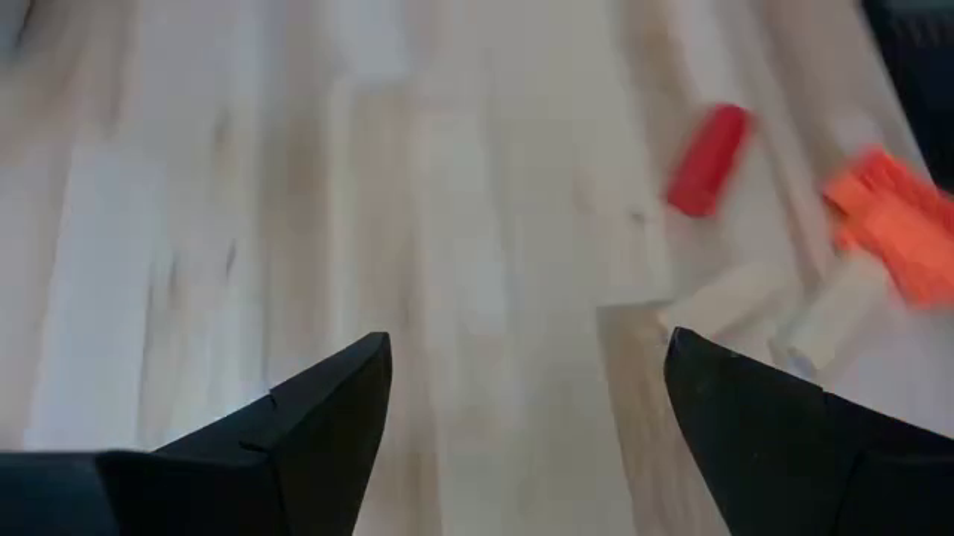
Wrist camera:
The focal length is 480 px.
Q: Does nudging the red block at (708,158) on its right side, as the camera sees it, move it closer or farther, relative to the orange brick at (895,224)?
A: Farther
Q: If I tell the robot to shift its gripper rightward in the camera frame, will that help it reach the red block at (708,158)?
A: Yes
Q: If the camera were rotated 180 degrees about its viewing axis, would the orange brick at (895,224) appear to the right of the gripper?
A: No
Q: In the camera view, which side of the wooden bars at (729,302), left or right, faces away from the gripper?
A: Right
